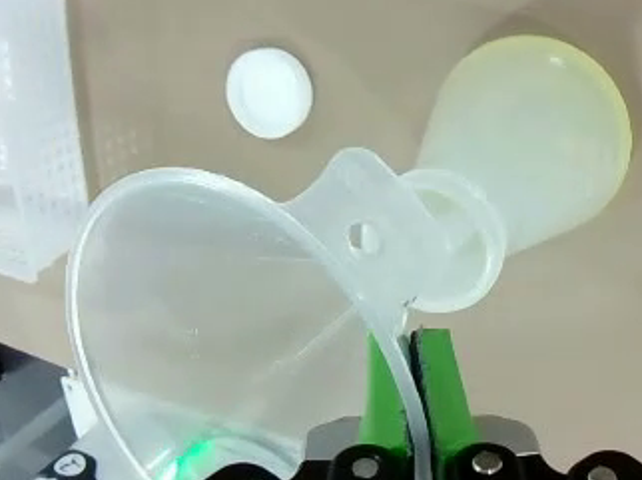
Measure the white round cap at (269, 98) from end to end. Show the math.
True size ≈ 5.6 cm
Endpoints: (269, 48), (269, 138)
Size in the image = 138 - 48 = 90 px
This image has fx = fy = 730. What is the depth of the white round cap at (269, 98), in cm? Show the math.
Depth = focal length * true size / size in the image = 730 * 5.6 / 90 = 45.4 cm
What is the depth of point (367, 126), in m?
0.419
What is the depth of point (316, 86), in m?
0.424
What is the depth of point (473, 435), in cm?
11.6
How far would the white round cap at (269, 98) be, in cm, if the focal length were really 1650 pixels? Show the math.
Depth = focal length * true size / size in the image = 1650 * 5.6 / 90 = 102.7 cm
